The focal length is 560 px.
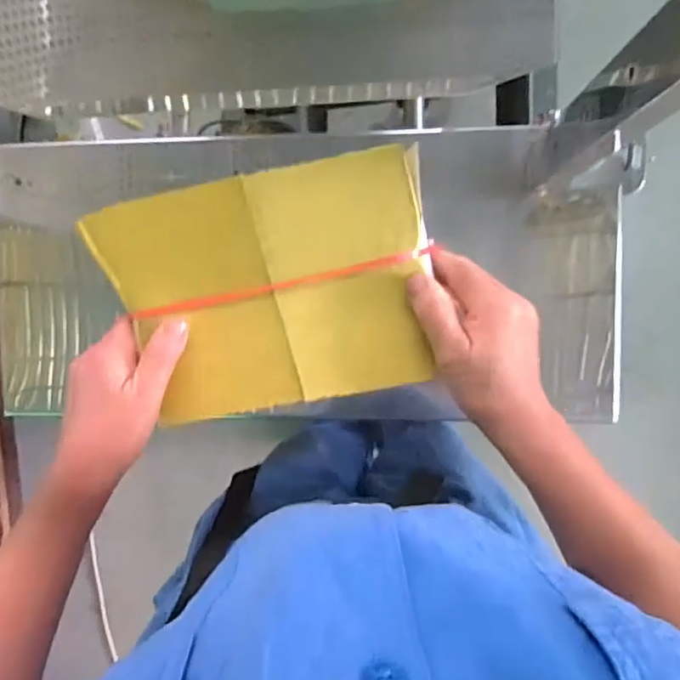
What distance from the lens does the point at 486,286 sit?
374mm

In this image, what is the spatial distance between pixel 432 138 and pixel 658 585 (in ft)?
1.192

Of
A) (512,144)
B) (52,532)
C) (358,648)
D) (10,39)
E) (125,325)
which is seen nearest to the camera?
(358,648)

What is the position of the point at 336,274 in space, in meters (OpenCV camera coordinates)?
(-0.003, -0.045, 0.385)

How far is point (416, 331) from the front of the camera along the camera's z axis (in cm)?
37.7

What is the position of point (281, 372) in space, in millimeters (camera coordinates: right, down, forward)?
(-41, 23, 393)

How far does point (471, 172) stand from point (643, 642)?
14.40 inches

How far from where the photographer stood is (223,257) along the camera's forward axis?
399 millimetres

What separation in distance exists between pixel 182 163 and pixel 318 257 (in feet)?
1.689

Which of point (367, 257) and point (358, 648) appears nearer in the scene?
point (358, 648)

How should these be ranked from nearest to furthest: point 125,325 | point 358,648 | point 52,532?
point 358,648 < point 52,532 < point 125,325

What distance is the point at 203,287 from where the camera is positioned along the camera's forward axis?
404 mm

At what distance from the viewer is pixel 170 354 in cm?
38.7

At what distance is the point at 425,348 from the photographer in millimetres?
376

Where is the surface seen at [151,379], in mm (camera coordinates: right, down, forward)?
(-127, 27, 377)

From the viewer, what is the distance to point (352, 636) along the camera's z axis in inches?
8.19

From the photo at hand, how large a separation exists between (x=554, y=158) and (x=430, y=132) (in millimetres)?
105

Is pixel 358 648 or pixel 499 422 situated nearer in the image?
pixel 358 648

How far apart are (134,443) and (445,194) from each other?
32.0 cm

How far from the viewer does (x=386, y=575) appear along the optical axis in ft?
0.744

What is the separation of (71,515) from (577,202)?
44.8cm

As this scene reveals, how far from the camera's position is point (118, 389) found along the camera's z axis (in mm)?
367

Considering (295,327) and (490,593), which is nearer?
(490,593)
